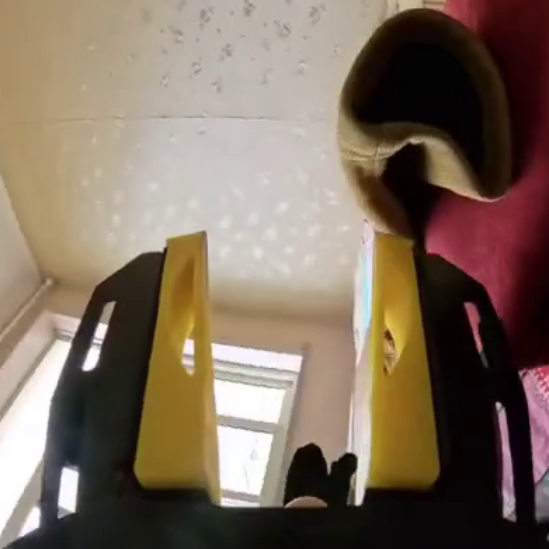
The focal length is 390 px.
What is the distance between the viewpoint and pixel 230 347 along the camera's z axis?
2.570 meters

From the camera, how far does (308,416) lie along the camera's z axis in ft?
6.946

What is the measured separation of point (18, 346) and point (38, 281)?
0.641 meters

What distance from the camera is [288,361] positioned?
2.513 m

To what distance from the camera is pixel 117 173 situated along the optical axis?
7.165 ft

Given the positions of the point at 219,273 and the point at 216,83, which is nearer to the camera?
the point at 216,83

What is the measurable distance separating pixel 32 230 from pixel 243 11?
220.5cm

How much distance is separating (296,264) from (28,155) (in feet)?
6.175

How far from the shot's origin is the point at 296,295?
2503 millimetres

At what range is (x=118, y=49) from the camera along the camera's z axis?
5.585ft

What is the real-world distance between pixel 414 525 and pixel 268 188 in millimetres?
2056

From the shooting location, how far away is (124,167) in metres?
2.145

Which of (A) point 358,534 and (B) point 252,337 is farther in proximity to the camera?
(B) point 252,337

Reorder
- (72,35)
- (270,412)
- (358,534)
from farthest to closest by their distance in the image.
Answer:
(270,412)
(72,35)
(358,534)

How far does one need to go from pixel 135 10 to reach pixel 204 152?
0.804 m

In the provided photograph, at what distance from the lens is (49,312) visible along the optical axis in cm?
270.5

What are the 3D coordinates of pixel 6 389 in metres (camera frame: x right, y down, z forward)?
(-1.926, 0.851, 2.409)

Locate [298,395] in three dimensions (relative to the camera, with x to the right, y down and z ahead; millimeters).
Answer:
(136, 700, 2232)

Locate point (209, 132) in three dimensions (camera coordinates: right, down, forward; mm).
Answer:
(-332, -716, 1905)

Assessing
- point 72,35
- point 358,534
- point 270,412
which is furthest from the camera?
point 270,412

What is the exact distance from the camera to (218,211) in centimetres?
220.5

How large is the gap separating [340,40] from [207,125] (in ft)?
2.564
